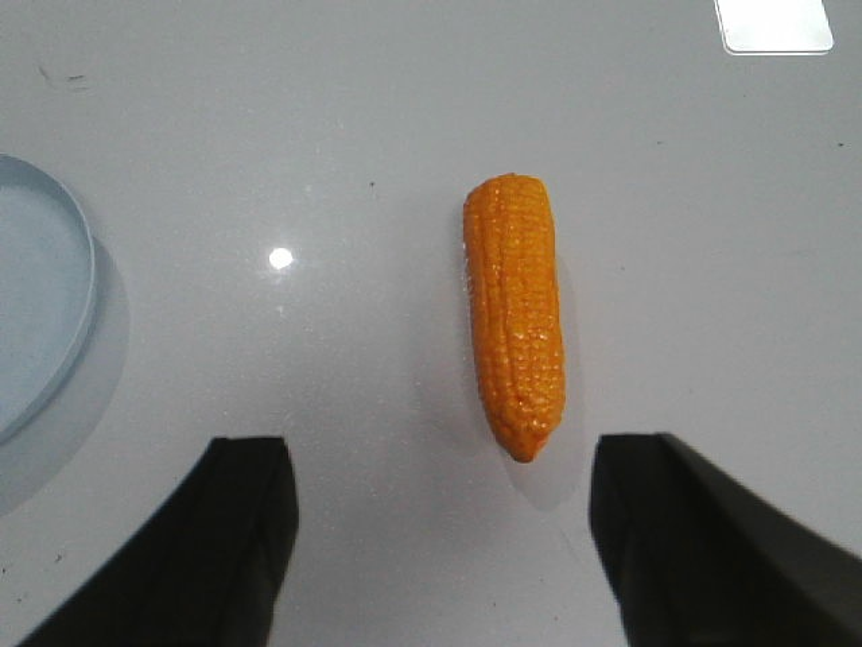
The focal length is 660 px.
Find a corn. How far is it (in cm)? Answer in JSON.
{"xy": [507, 212], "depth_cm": 30.6}
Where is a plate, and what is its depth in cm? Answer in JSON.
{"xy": [46, 239], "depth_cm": 35.9}
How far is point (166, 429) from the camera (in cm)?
31.2
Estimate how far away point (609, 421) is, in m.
0.307
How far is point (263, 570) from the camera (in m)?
0.093
